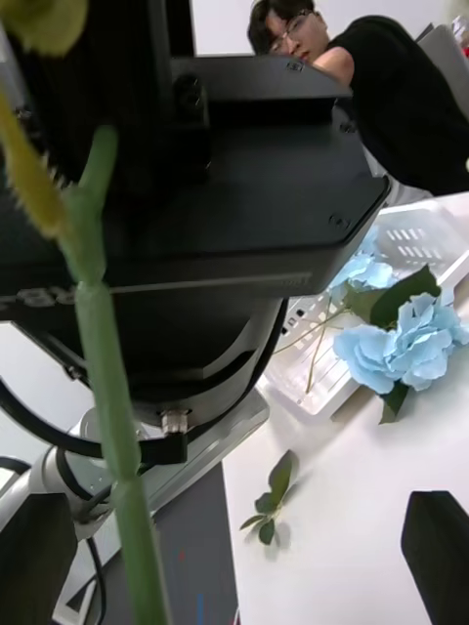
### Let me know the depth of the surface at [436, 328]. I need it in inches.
17.6 inches

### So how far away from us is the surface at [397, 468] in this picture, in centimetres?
42.8 centimetres

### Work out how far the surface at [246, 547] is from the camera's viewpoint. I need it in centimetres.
53.2 centimetres

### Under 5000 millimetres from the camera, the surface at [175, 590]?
yep

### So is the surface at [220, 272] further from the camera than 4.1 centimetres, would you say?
yep

